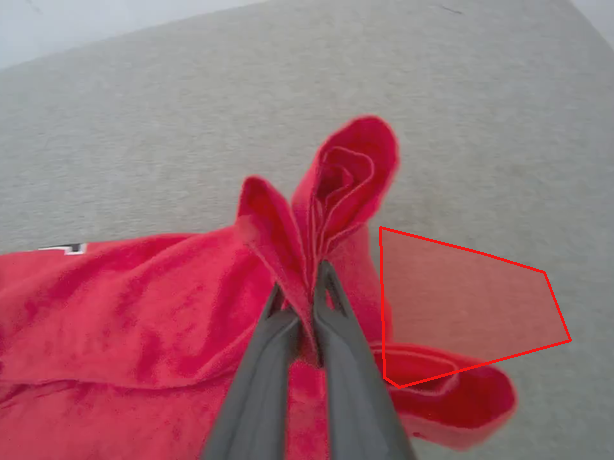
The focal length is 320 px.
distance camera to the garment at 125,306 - 0.162 metres
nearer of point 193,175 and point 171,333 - point 171,333
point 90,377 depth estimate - 0.150 metres
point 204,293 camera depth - 0.159 metres
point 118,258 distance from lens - 0.175 metres
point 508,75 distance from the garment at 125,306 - 0.292 metres
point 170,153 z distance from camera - 0.226 metres
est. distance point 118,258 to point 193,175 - 0.071 metres
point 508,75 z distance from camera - 0.225 metres
